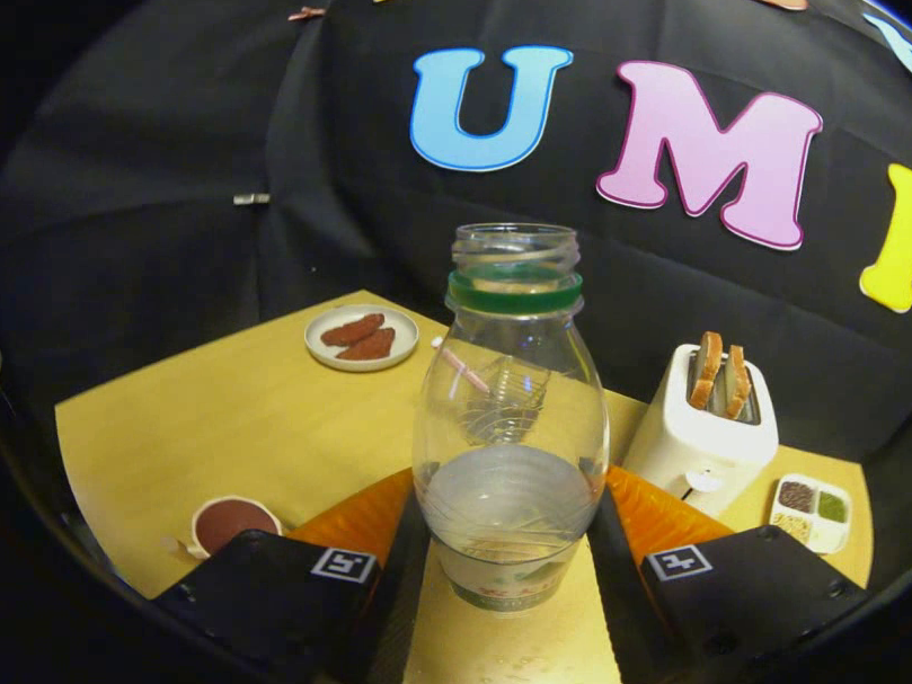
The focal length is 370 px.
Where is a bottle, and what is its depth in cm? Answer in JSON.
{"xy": [510, 436], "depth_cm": 9.2}
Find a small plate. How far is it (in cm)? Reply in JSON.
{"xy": [339, 316], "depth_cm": 65.7}
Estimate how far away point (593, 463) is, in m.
0.099
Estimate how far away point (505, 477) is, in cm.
9.2
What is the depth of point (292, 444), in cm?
36.9
